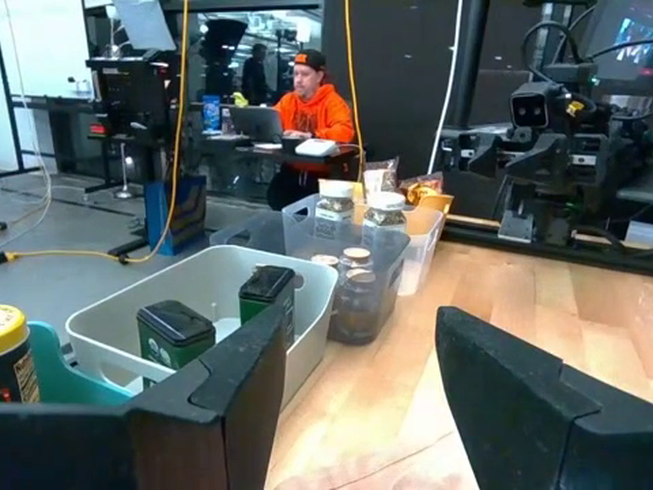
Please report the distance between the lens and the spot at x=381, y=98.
219.9 centimetres

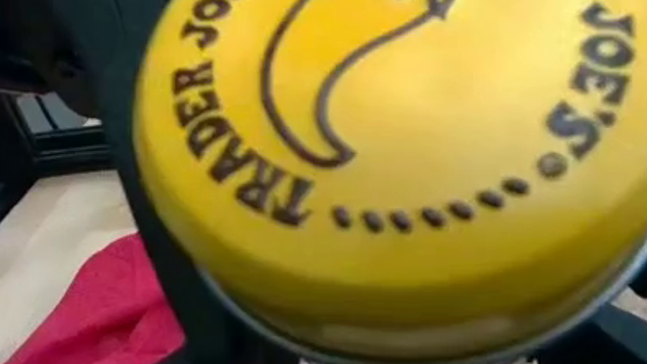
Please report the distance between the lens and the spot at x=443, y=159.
4.7 centimetres

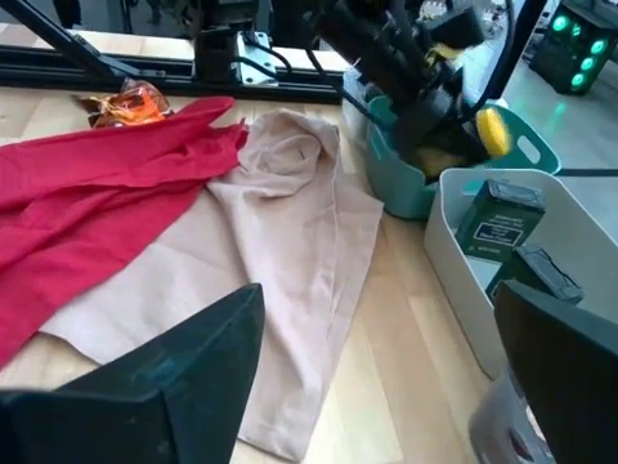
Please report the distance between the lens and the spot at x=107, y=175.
43.8 centimetres

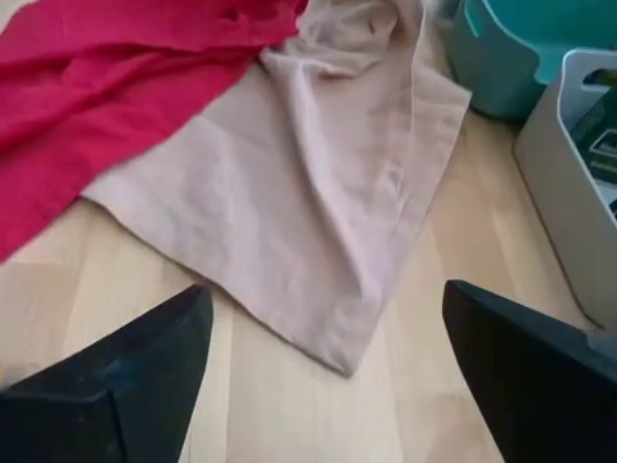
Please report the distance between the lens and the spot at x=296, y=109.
32.5 centimetres

